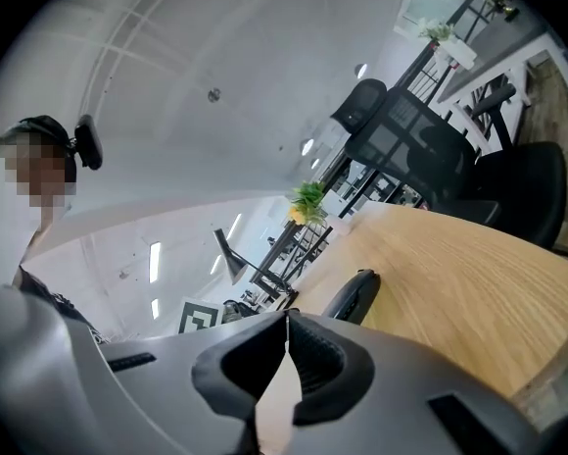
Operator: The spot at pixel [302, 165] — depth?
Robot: About 19.3ft.
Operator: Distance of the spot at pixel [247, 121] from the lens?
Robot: 9.3ft from the camera.
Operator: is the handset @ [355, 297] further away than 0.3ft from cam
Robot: Yes.
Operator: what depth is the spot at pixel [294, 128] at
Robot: Depth: 13.7ft.
